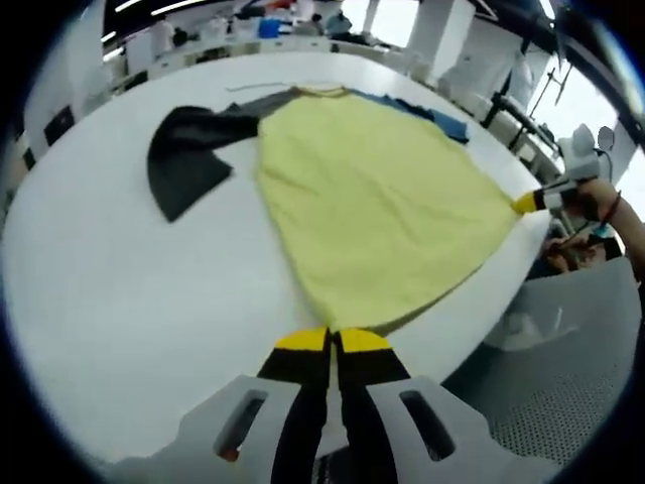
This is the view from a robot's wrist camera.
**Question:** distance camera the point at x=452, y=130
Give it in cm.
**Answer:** 37.2cm

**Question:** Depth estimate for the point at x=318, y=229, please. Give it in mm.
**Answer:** 177mm

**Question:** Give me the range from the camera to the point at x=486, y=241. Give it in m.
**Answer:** 0.205m

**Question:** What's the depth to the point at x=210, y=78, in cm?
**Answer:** 41.6cm

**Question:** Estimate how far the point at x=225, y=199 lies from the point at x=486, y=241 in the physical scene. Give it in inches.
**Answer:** 11.3in

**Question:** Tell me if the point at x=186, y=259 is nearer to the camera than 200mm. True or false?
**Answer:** true

